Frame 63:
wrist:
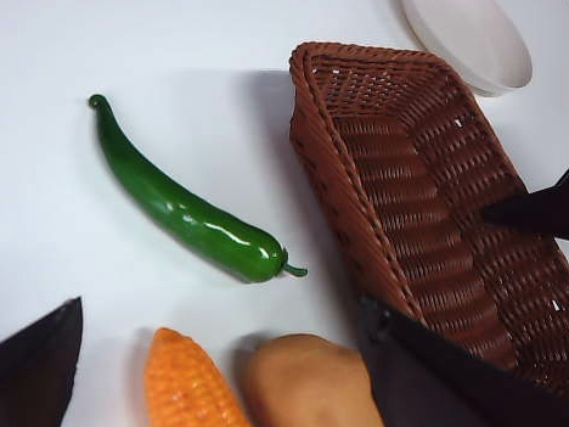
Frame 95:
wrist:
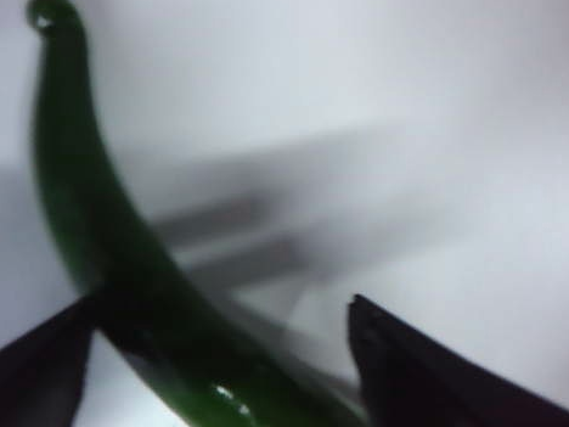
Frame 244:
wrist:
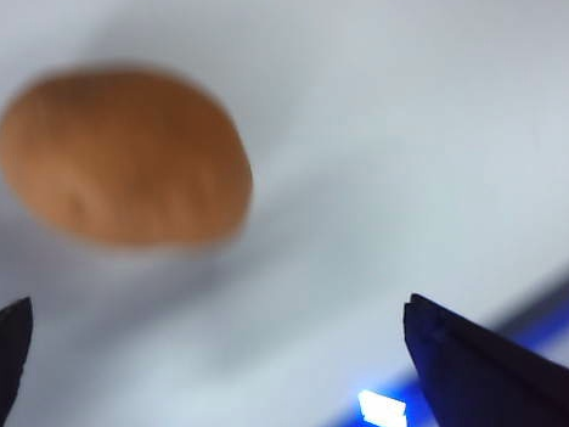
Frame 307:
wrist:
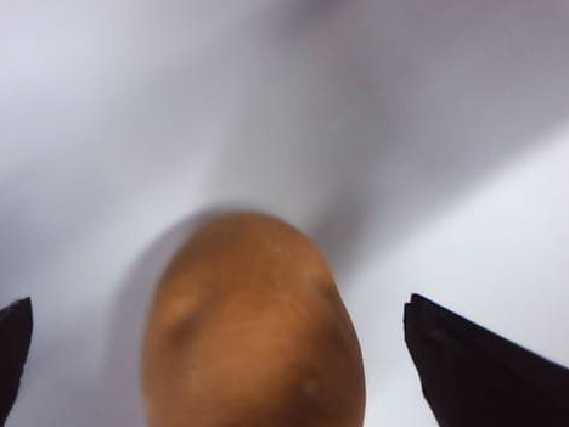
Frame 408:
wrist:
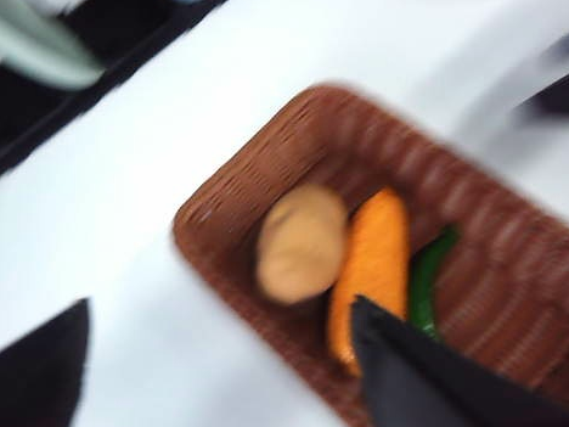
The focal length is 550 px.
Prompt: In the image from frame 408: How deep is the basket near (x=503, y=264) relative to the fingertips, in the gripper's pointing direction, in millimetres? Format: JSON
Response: {"answer_mm": 248}

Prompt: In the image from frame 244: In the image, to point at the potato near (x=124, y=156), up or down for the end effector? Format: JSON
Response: {"answer": "up"}

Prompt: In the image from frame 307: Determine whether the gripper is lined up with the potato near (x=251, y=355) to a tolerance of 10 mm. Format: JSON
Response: {"answer": false}

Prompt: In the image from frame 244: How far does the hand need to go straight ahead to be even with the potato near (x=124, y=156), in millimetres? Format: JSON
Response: {"answer_mm": 48}

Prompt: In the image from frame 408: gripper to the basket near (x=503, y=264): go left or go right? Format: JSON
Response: {"answer": "right"}

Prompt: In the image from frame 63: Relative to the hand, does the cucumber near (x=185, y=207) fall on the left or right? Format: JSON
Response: {"answer": "left"}

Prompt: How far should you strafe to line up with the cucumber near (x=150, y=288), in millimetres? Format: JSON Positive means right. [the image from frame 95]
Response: {"right_mm": -15}

